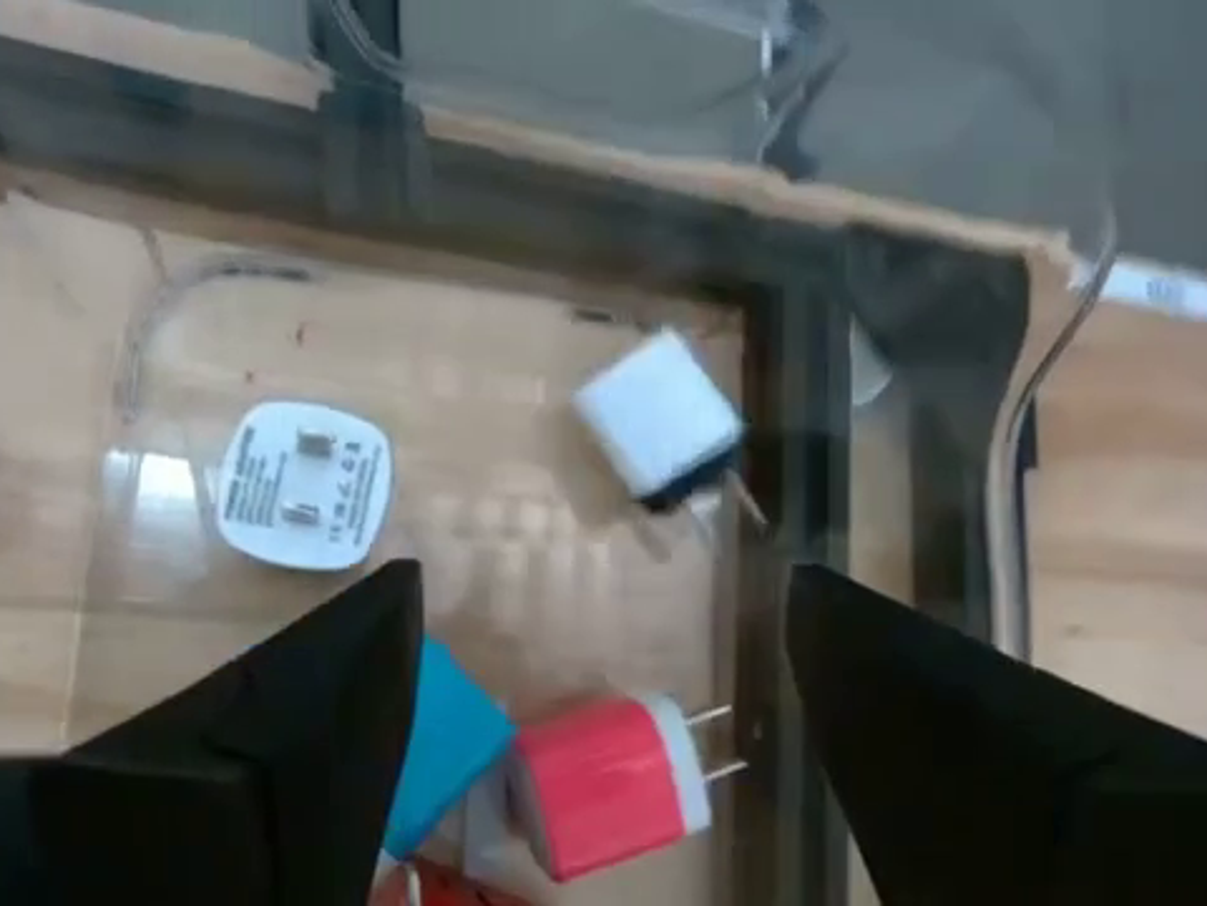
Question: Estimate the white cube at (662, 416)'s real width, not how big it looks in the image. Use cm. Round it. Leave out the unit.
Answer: 3

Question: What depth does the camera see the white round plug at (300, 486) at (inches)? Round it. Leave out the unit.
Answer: 6

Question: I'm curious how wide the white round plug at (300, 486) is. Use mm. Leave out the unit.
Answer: 30

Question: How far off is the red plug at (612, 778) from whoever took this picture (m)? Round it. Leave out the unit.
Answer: 0.16

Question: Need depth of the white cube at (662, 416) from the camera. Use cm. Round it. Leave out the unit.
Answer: 20

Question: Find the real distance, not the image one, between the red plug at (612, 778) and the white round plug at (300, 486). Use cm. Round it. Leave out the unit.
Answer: 8

